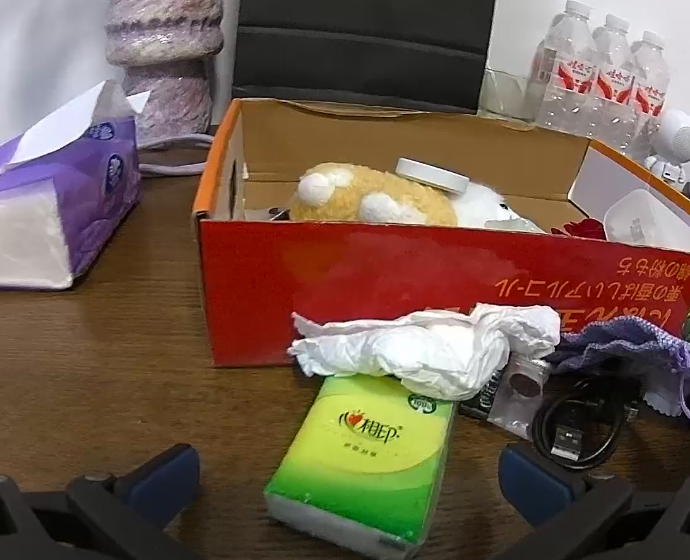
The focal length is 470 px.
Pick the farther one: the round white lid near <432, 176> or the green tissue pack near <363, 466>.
round white lid

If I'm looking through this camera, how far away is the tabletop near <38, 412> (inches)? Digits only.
6.3

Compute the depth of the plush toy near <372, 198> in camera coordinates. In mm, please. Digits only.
223

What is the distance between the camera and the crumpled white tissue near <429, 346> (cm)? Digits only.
15.0

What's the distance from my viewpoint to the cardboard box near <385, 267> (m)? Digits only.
0.176

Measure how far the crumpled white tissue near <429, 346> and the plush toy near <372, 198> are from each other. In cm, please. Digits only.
9.6

